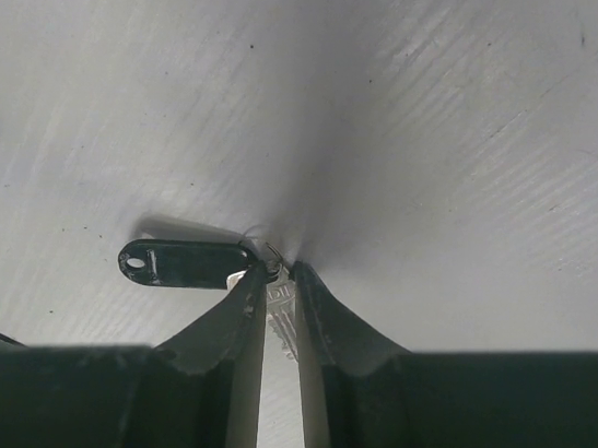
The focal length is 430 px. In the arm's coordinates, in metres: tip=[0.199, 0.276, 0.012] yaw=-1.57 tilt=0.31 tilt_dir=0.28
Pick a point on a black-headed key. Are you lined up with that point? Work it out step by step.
Black-headed key: at (185, 261)
Spot straight below the gripper: (279, 268)
Offset right in the picture: about -0.033 m
Offset up in the picture: about 0.004 m
Picture right, in the arm's axes = (cos(yaw), sin(yaw)) = (cos(-1.57), sin(-1.57)) = (0.001, -1.000)
Picture up, in the arm's axes = (-sin(yaw), cos(yaw)) = (1.000, 0.001)
Move = offset right * picture right + offset up * picture up = -0.033 * (0.001, -1.000) + 0.004 * (1.000, 0.001) = (0.004, 0.033) m
Goal = tip + move = (0.199, 0.276) + (0.004, 0.033) = (0.203, 0.309) m
Length of the move = sqrt(0.004^2 + 0.033^2) = 0.033 m
Lined up (within 0.02 m)? 0.033 >= 0.02, so no
